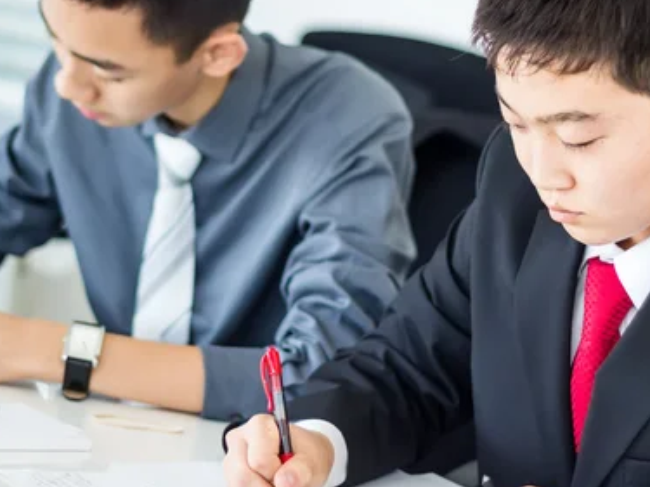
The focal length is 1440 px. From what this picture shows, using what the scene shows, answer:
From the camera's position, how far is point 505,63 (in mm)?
1307

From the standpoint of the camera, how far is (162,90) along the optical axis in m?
1.88

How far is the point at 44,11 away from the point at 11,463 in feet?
2.43

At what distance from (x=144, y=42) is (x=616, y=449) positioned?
826mm

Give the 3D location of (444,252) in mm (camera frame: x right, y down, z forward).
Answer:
(134, 10, 1621)

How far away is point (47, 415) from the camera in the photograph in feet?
4.92

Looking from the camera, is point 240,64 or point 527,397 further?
point 240,64

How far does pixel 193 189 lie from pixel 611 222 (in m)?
0.83

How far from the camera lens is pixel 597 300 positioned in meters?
1.40

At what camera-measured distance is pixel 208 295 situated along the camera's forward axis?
199 centimetres

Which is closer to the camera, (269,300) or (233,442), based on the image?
(233,442)

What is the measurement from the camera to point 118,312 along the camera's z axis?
2085mm

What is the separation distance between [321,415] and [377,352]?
15cm

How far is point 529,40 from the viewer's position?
1.29m

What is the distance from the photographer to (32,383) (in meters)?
1.65

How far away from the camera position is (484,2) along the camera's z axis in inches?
53.5

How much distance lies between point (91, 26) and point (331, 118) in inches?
14.1

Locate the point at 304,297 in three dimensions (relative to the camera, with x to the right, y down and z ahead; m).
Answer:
(-0.03, 0.07, 1.81)

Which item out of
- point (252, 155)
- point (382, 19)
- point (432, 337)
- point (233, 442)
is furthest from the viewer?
point (382, 19)

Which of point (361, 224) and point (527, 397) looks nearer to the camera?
point (527, 397)

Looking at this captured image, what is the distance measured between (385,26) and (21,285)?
88 cm

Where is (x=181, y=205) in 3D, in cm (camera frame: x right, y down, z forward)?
(-20, -5, 201)

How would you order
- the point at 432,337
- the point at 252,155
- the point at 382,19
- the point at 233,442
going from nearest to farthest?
the point at 233,442
the point at 432,337
the point at 252,155
the point at 382,19
